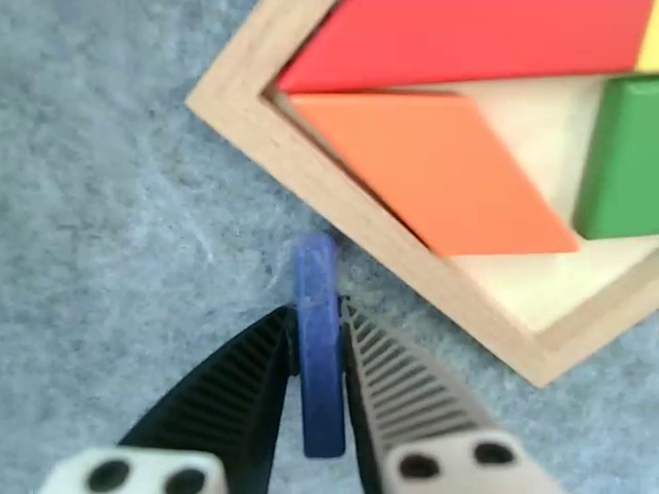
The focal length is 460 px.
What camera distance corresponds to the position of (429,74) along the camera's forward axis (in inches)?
3.43

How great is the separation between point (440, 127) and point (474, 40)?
1.6 centimetres

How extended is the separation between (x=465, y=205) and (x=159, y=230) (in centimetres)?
7.1

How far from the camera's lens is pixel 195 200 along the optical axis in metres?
0.11

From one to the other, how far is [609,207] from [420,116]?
5.0 cm

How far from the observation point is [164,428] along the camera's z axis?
0.08 meters

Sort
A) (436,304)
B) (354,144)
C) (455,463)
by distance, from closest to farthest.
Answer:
(455,463) → (354,144) → (436,304)

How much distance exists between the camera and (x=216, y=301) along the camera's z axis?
0.396ft

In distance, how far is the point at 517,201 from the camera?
102 mm

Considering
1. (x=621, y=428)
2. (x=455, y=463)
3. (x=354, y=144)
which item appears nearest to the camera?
(x=455, y=463)

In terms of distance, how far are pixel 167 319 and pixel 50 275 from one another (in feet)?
0.10

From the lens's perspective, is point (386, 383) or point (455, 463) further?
point (386, 383)

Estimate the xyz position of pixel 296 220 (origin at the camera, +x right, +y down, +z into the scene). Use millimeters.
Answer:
(-8, -6, 111)

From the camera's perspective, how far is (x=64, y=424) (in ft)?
0.45

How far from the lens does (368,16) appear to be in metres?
0.08

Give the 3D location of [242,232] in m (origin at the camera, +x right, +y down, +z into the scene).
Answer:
(-0.021, -0.004, 0.111)

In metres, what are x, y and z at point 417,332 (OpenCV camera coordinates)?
(0.025, 0.024, 0.131)

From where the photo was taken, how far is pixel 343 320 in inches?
4.52

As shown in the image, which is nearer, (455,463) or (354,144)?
(455,463)

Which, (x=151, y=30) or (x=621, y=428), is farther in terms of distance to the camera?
(x=621, y=428)

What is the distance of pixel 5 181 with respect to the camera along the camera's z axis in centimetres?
10.1

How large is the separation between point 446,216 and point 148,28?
0.07 m

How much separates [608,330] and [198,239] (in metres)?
0.11
